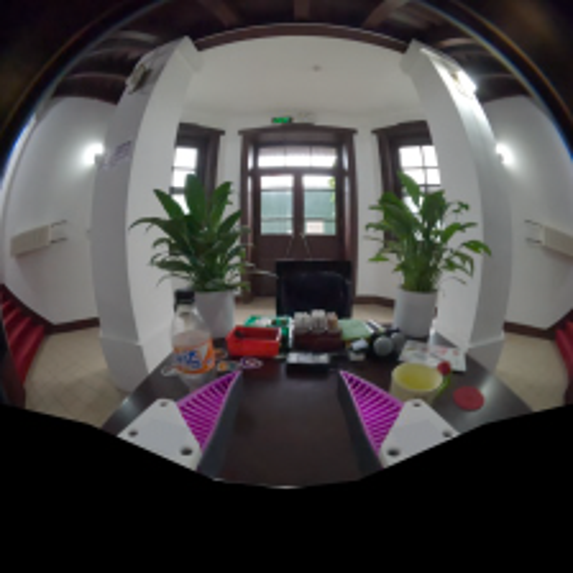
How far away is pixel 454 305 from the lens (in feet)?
3.92

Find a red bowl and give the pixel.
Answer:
(251,338)

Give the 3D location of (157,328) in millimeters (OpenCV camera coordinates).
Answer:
(-912, 303, 1349)

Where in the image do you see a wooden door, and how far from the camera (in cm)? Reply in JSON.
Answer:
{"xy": [298, 200], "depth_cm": 379.1}

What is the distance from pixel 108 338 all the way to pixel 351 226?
346.4 cm

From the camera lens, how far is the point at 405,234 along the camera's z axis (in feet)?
2.10

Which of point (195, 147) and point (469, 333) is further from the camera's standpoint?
point (195, 147)

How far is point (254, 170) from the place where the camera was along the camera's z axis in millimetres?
3663

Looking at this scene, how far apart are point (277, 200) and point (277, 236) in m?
0.66

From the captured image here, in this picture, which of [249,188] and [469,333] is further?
[249,188]

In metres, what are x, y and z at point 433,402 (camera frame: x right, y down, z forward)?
(0.303, 0.245, 0.339)

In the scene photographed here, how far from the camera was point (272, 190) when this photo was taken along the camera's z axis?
3806 mm

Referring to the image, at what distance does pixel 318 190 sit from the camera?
3.73m

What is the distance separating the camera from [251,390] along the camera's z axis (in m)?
0.44

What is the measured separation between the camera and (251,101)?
2595 millimetres

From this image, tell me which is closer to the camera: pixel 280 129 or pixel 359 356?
pixel 359 356

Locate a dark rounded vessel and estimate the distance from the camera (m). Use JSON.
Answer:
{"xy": [379, 344], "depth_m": 0.544}

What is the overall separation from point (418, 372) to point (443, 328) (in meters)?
1.30

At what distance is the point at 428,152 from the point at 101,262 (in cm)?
427.6

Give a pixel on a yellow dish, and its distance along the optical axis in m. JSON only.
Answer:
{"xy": [415, 379], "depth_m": 0.336}

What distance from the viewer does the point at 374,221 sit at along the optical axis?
3363 millimetres

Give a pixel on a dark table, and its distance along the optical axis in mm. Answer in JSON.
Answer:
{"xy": [287, 436], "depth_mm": 311}
